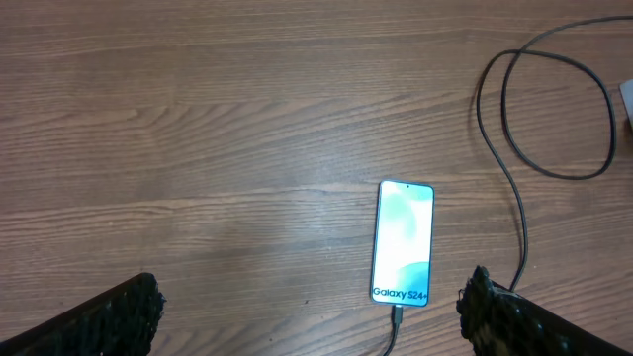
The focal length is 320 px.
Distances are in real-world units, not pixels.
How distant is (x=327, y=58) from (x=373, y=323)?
36.5 centimetres

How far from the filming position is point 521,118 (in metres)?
0.480

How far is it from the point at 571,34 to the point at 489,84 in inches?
7.12

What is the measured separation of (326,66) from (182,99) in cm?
20.4

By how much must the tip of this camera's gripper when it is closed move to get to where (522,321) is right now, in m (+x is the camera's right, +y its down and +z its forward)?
(0.048, -0.001, -0.022)

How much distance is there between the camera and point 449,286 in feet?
1.394

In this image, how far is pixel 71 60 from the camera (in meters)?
0.421

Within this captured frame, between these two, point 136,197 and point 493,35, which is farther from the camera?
point 493,35

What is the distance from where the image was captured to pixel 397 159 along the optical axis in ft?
1.465

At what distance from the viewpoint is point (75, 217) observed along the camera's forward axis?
389 mm

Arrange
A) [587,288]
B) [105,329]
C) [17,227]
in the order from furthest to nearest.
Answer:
[587,288]
[17,227]
[105,329]

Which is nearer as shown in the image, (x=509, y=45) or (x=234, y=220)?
(x=234, y=220)

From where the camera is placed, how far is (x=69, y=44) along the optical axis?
42.5 cm

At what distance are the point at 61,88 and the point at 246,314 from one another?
377 millimetres

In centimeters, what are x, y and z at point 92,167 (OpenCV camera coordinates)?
(-28.3, -1.4, 40.1)

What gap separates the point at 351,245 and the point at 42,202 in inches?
15.21

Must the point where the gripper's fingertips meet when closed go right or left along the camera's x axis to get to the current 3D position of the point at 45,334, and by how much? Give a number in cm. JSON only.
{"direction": "left", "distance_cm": 5.0}

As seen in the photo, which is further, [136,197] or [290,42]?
[290,42]

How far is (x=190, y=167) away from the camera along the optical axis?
0.414 m

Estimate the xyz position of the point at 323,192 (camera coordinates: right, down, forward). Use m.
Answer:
(0.008, 0.018, 0.427)

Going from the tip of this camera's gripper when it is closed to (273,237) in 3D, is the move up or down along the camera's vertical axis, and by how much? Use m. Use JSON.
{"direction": "down", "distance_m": 0.042}

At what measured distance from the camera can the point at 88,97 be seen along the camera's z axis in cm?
41.5

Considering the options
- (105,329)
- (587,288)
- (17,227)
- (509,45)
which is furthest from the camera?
(509,45)

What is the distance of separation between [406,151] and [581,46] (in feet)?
1.165

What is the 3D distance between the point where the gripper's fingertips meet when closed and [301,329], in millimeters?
338

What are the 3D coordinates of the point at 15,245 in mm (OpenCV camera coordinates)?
(-357, 80, 376)

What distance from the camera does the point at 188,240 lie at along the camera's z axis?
0.398m
